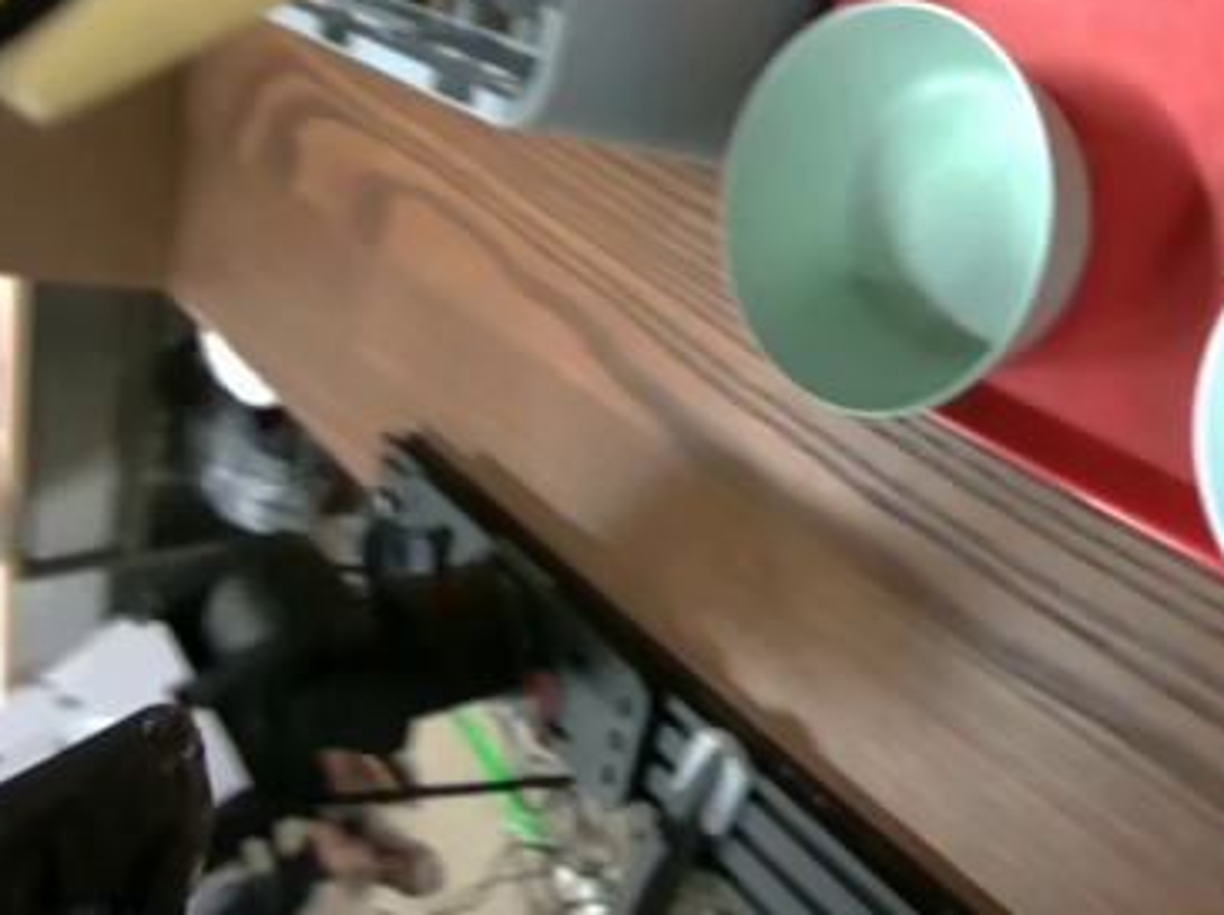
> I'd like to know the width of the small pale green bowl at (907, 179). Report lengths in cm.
11.4
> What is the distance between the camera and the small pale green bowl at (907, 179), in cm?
35.9
